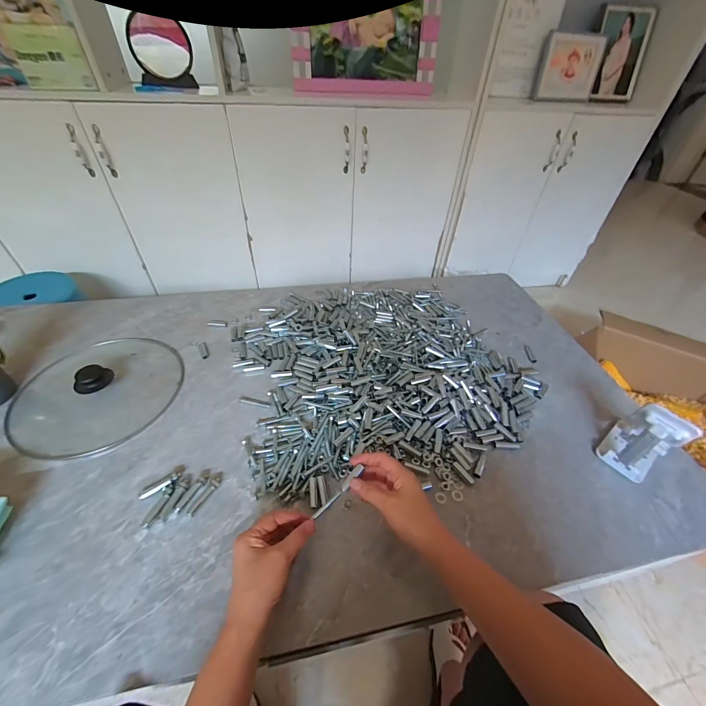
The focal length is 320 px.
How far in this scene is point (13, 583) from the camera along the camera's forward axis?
0.37 metres

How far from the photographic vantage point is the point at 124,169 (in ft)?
3.49

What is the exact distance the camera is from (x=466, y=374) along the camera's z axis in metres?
0.62

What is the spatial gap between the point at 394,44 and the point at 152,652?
1625 mm

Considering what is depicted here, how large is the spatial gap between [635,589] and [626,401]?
553 millimetres

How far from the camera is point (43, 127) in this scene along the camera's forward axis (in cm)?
96.3

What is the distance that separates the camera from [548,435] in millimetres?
552

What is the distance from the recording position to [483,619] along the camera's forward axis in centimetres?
32.1

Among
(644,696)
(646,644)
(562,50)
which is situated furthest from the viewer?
(562,50)

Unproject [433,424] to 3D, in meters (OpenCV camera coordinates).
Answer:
(0.134, 0.119, 0.539)

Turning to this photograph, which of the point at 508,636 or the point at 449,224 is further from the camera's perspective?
the point at 449,224

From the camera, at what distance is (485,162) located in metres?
1.46

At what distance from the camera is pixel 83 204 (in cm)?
112.5

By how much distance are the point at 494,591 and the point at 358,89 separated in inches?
57.69

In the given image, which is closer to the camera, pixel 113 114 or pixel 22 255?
pixel 113 114

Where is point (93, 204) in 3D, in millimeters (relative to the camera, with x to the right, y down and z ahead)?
(-900, -516, 1124)

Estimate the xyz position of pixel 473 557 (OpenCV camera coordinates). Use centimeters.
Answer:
(12.5, 21.1, 33.5)

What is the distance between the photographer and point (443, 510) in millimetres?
460

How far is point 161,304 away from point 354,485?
2.156 feet

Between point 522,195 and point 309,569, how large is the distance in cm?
164.0

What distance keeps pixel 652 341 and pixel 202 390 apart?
1483 mm

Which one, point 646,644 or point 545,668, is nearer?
point 545,668

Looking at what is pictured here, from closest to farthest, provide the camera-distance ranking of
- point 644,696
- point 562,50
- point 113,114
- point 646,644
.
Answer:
point 644,696, point 646,644, point 113,114, point 562,50
